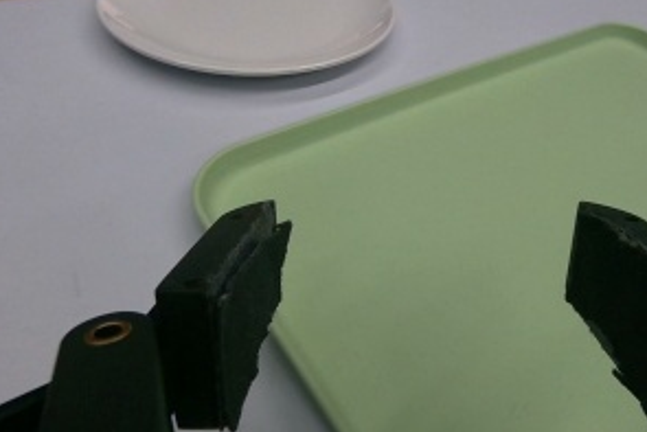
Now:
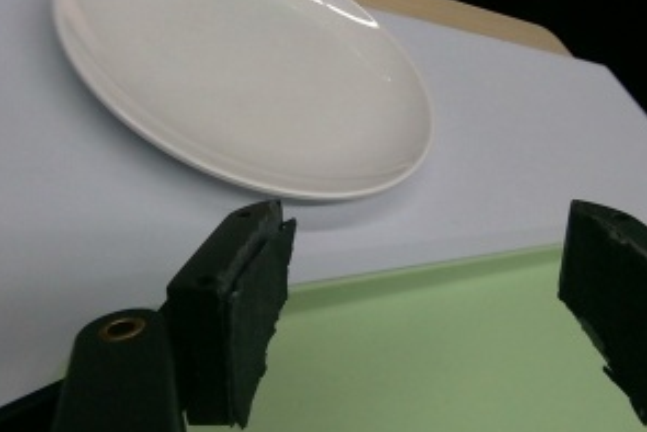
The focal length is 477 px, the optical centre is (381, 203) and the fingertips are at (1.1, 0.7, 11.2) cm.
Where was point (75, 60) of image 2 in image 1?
[120, 36]
